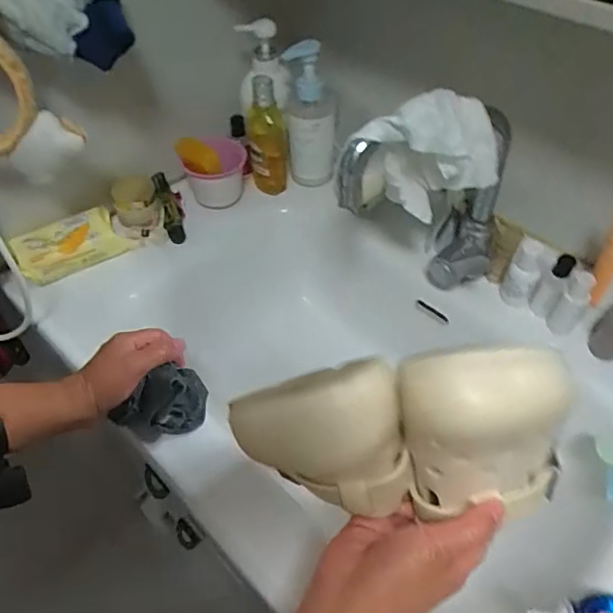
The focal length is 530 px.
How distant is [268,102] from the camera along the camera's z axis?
0.674 m

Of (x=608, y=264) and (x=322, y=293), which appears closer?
(x=608, y=264)

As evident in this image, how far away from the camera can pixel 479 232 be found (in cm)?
58.6

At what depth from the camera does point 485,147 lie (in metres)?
0.476

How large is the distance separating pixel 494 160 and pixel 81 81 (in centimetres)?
41.3

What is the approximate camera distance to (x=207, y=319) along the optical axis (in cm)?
71.3

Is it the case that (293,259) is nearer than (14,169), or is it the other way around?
(14,169)

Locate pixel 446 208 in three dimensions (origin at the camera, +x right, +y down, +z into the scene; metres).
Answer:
(0.171, -0.120, 0.645)

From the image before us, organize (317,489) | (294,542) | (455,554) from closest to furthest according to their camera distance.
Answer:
(455,554), (317,489), (294,542)

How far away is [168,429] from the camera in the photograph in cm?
49.3

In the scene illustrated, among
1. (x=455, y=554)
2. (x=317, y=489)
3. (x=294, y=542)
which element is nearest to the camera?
(x=455, y=554)

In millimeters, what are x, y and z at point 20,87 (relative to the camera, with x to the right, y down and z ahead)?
(-256, -196, 471)

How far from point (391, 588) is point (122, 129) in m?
0.590

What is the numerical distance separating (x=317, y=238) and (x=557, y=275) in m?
0.318

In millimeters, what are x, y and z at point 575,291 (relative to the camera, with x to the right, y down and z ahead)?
(278, -15, 542)

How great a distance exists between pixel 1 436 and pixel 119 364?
0.107 meters

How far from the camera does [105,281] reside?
63.5 cm

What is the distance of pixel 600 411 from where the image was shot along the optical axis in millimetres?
570

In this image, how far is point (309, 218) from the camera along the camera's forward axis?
29.29 inches

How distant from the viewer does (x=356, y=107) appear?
2.254 ft

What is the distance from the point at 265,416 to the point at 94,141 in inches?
21.73

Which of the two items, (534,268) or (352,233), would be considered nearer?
(534,268)

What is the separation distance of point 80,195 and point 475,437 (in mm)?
536
